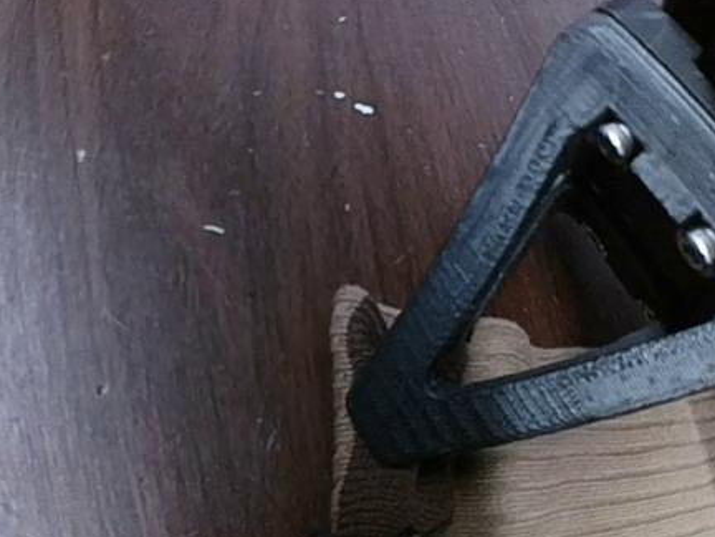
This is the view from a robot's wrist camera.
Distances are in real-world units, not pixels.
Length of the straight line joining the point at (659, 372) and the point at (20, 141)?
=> 12.9 centimeters
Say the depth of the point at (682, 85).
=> 7.0 centimeters
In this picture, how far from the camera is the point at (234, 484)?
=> 9.7 centimeters
